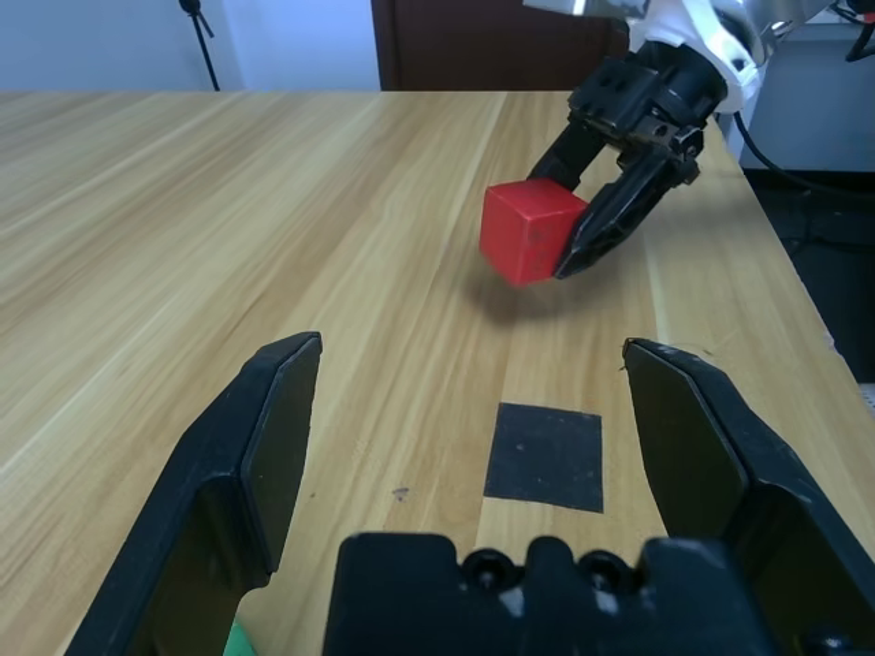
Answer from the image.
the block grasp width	5.0 cm.
